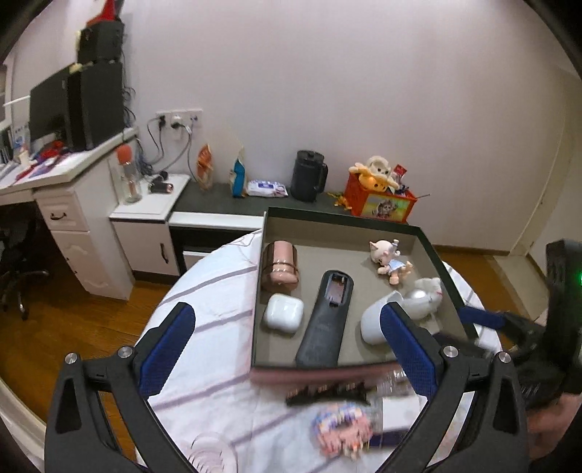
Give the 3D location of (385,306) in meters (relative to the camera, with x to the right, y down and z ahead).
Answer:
(0.052, 0.035, 0.104)

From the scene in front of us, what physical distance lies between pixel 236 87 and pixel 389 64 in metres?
0.745

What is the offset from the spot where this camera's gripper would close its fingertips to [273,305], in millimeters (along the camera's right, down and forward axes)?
(-13, 40, 116)

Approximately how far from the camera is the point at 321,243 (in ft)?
1.198

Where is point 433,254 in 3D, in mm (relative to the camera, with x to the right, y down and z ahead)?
(246, 26, 315)

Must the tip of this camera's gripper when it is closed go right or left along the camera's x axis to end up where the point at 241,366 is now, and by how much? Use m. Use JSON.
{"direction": "left", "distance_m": 0.045}

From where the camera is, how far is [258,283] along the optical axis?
0.755 feet

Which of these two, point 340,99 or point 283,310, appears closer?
point 283,310

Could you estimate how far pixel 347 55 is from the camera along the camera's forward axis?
73.6 centimetres

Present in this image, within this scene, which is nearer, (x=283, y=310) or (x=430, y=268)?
(x=283, y=310)

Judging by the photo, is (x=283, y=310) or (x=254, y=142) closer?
(x=283, y=310)

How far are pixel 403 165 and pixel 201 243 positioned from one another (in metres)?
1.149

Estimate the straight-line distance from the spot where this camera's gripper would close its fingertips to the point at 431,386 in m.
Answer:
0.095

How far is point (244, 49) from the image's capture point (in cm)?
70.4

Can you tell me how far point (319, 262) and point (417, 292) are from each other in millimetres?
152

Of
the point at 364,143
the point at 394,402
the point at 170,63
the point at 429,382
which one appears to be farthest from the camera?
the point at 364,143

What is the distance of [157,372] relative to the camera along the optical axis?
0.064m

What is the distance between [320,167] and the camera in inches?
37.53

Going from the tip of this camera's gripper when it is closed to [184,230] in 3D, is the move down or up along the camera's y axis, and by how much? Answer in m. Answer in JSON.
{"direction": "up", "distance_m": 0.072}

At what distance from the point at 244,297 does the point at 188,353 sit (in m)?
0.101

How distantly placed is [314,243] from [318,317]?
144mm

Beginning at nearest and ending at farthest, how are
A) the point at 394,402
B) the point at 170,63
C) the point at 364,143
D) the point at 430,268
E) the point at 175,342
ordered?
the point at 175,342 < the point at 394,402 < the point at 430,268 < the point at 170,63 < the point at 364,143

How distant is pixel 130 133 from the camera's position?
80.5 centimetres

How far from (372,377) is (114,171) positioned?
3.548ft

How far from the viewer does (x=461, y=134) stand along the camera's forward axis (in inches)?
37.73

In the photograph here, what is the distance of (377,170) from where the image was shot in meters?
0.906

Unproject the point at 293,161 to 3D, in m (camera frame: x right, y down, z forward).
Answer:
(0.042, -0.394, 1.088)
